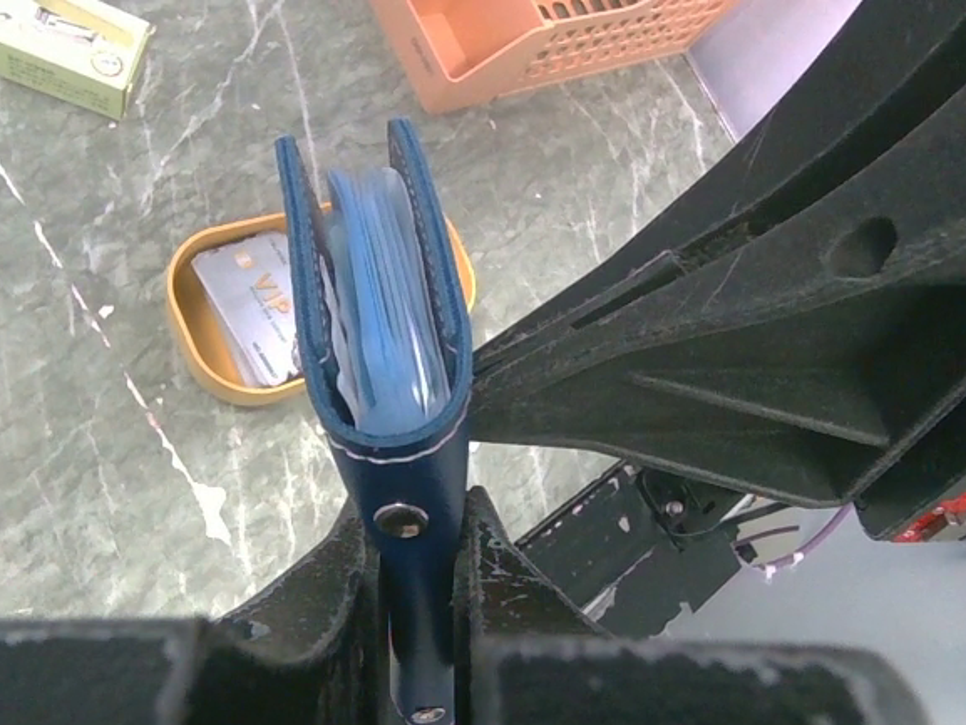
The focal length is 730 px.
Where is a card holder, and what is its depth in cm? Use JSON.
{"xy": [400, 459], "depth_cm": 8.7}
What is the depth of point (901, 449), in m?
0.12
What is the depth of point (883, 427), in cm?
12.4
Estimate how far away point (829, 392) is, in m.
0.13
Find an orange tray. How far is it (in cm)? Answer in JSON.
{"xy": [198, 335], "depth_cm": 42.0}
